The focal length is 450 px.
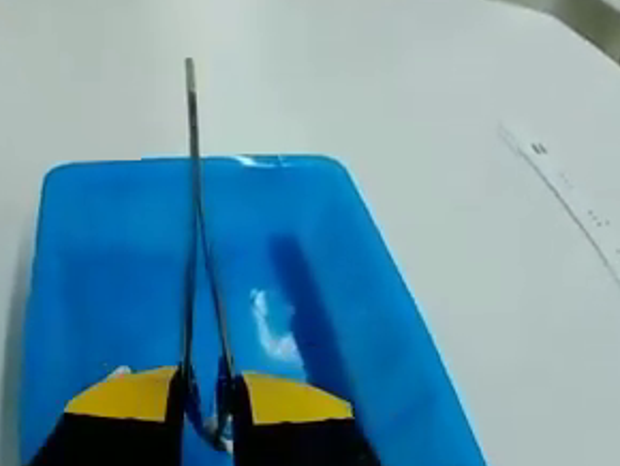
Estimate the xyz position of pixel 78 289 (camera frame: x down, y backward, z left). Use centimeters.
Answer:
(2.6, -16.9, 9.4)

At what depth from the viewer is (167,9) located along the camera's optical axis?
15.74 inches

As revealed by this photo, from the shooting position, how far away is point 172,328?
0.176 meters

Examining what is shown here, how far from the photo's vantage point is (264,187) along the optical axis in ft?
0.624

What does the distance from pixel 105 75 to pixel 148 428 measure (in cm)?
29.0

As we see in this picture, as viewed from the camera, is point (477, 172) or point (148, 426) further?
point (477, 172)

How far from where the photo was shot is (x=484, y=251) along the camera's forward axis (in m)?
0.257

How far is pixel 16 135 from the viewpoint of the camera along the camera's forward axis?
0.750 feet

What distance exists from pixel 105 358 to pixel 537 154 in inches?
14.14

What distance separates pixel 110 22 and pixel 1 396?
13.91 inches

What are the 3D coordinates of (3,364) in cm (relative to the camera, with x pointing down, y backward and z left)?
(5.7, -14.3, 11.6)

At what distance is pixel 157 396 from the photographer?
9.3cm

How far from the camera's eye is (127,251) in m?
0.184

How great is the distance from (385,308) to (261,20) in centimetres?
36.6

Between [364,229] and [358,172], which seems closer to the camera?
[364,229]

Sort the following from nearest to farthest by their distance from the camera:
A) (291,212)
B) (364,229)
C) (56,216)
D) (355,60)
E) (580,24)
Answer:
(56,216)
(364,229)
(291,212)
(355,60)
(580,24)

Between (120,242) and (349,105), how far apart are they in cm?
21.5

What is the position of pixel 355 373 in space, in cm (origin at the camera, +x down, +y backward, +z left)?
(5.5, -17.2, -2.0)

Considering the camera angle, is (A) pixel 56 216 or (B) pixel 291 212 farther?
(B) pixel 291 212

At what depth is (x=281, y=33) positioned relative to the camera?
40.8 cm

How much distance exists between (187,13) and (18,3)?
0.628 feet

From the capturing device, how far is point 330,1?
51.2 cm

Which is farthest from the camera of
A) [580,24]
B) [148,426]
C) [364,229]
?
[580,24]
